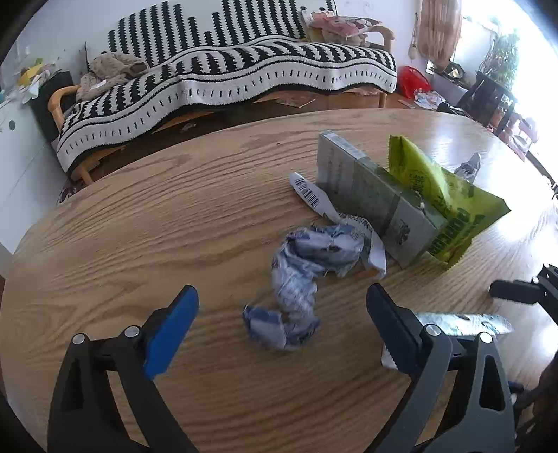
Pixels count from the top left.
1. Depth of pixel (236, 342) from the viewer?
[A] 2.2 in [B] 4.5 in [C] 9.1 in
B
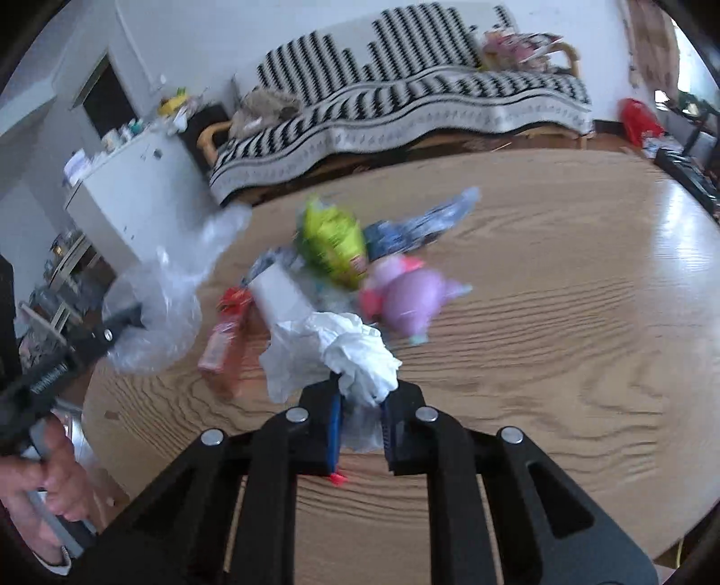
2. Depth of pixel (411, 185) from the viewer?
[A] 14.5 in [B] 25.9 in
A
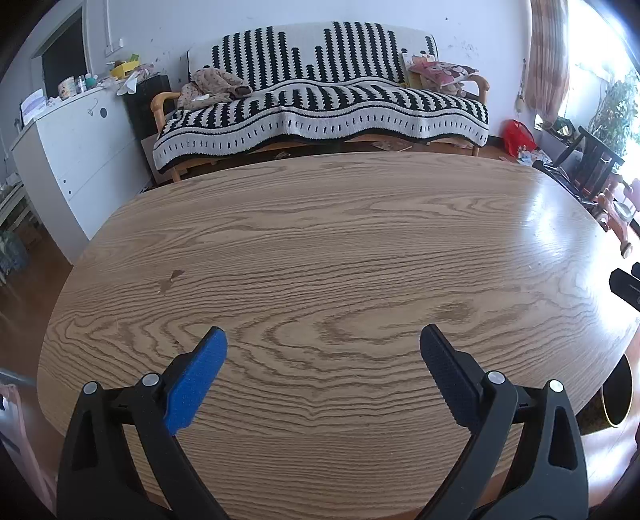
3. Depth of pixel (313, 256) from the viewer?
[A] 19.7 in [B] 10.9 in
B
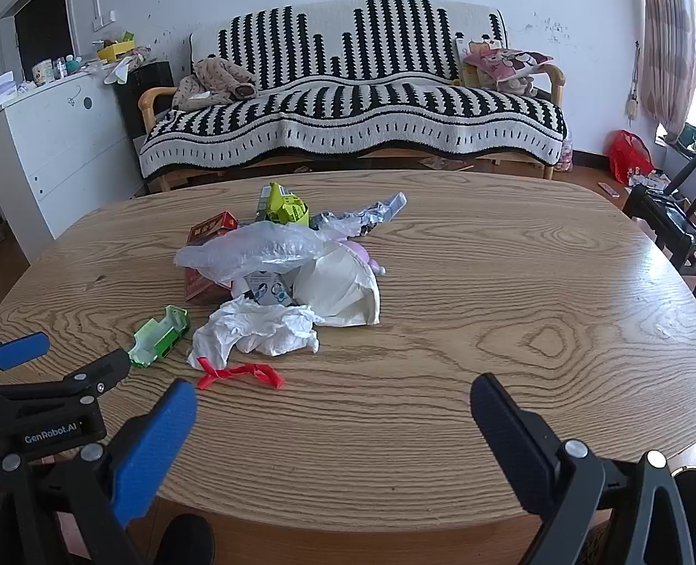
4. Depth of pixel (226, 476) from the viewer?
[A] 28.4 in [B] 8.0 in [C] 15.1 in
B
